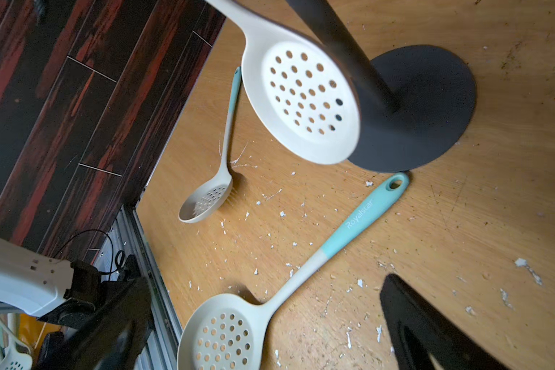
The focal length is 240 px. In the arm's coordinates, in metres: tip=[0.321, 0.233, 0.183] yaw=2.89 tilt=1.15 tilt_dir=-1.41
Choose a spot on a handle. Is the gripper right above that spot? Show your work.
Handle: pixel (224, 159)
Where the gripper would land: (396, 297)
Gap right in the picture ≈ -0.235 m
Gap up in the picture ≈ 0.203 m
Picture right, in the arm's axes = (cos(yaw), sin(yaw)) = (cos(2.89), sin(2.89)) = (-0.969, 0.249)
Picture up, in the arm's axes = (-sin(yaw), cos(yaw)) = (-0.249, -0.969)
Move = gap right × picture right + gap up × picture up = -0.235 × (-0.969, 0.249) + 0.203 × (-0.249, -0.969) = (0.177, -0.255) m
Target = tip + move = (0.321, 0.233) + (0.177, -0.255) = (0.498, -0.022) m
Length of the move = √(0.177² + (-0.255)²) = 0.310 m
Lined up (within 0.02 m)? 0.310 ≥ 0.02, so no
